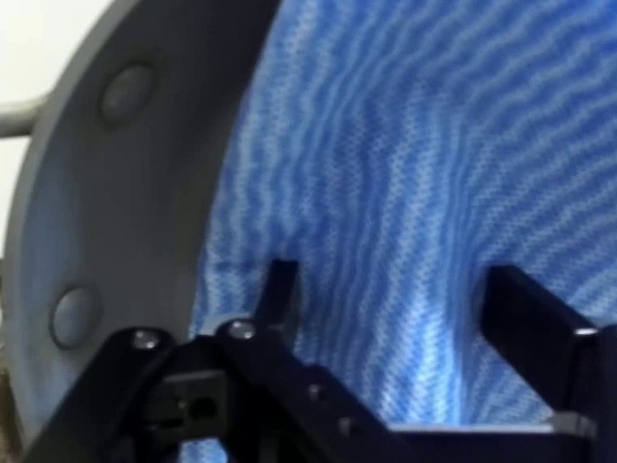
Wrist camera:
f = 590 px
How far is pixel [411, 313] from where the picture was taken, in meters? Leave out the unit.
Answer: 0.142
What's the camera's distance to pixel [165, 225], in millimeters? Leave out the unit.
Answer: 166
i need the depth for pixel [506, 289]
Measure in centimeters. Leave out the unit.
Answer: 15.4
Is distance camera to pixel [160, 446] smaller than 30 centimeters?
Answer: Yes
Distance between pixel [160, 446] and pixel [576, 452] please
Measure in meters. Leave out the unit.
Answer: 0.073
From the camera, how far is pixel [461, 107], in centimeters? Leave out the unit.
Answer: 14.1
